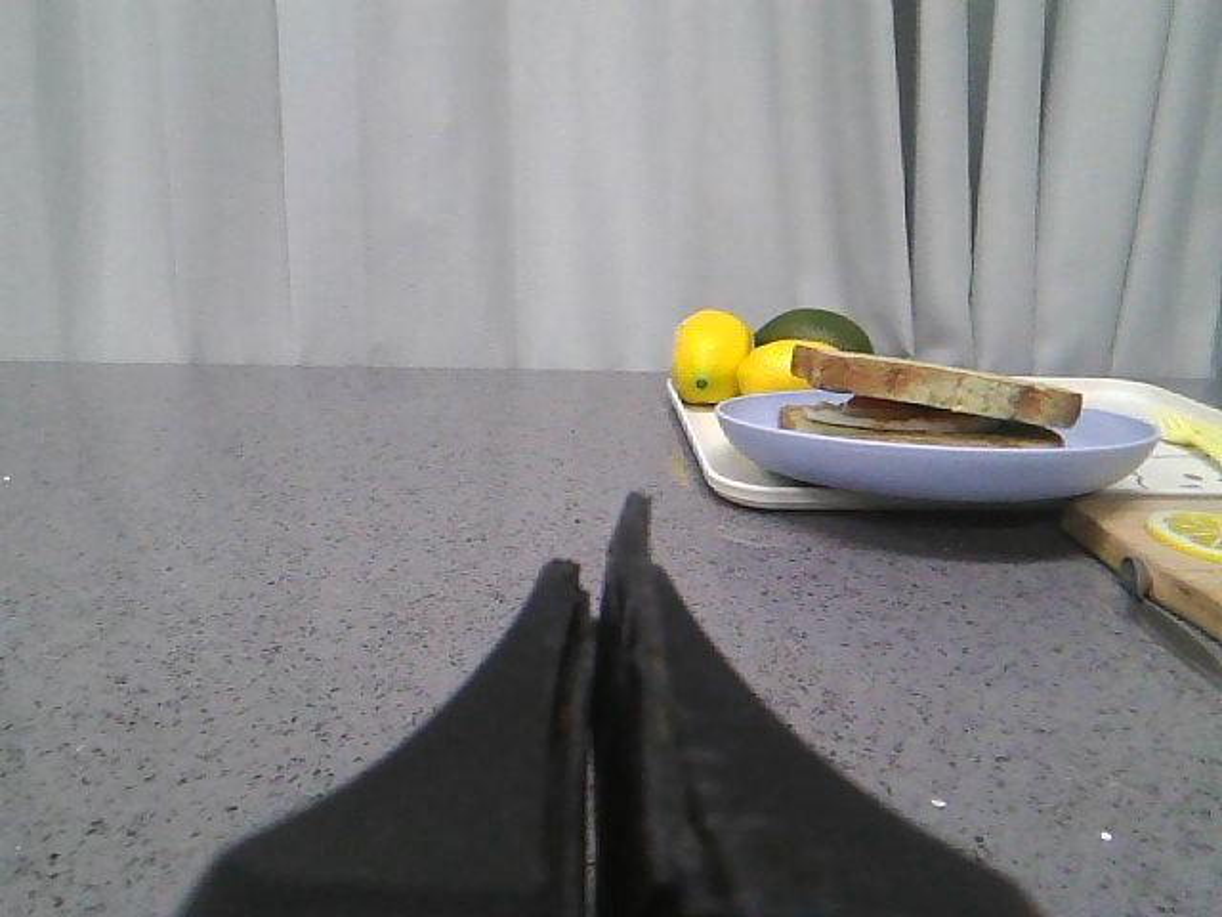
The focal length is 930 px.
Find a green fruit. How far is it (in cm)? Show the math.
Location: (825, 325)
Opposite edges: (763, 325), (866, 332)
Size in the image = sqrt((866 - 763)^2 + (332 - 325)^2) = 103 px
True size: about 7.3 cm
Distance from the camera = focal length * true size / size in the image = 930 * 7.3 / 103 = 65.9 cm
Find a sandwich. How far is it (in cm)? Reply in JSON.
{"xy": [905, 400], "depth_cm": 46.6}
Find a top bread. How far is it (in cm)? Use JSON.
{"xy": [833, 371], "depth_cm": 46.6}
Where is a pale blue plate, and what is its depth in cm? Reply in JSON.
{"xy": [860, 467], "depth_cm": 42.7}
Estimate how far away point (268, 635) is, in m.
0.353
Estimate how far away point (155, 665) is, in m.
0.330
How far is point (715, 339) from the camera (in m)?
0.662
